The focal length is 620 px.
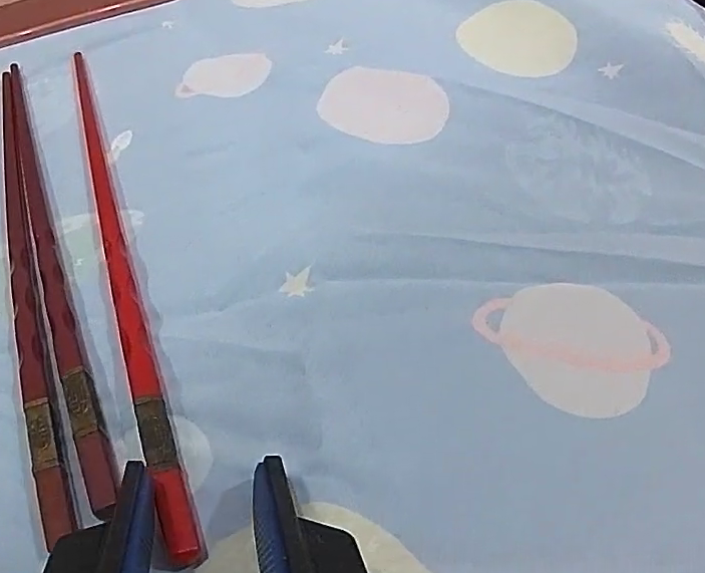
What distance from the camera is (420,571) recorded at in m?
0.12

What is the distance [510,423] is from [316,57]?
0.549 feet

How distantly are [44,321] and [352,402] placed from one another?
0.288ft

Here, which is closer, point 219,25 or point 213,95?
point 213,95

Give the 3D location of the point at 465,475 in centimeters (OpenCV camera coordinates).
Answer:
(2.6, 4.0, 13.0)

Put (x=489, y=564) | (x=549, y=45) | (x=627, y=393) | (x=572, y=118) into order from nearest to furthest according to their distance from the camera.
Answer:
(x=489, y=564)
(x=627, y=393)
(x=572, y=118)
(x=549, y=45)

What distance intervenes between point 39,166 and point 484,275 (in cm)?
15.8

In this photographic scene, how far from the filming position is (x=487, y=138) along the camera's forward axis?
0.20m

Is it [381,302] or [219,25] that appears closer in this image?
[381,302]

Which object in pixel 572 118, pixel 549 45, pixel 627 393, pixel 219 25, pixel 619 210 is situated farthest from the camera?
pixel 219 25

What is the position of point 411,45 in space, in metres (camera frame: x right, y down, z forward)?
(0.028, -0.099, 0.245)

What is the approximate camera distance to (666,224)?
0.588ft

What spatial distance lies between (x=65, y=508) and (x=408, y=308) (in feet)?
0.32

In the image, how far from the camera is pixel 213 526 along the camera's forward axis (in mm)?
121

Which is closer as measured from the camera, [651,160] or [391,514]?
[391,514]

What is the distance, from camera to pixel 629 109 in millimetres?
215

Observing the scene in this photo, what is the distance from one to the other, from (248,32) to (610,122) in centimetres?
15.7

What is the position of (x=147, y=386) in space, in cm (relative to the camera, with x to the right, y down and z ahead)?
(-4.8, 2.4, 14.0)

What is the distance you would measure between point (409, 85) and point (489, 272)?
9.2 centimetres

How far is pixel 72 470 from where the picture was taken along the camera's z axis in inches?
5.02

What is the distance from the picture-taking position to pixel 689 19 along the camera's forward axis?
0.972ft

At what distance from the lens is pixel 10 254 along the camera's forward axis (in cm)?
17.3

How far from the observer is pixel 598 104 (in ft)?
0.71
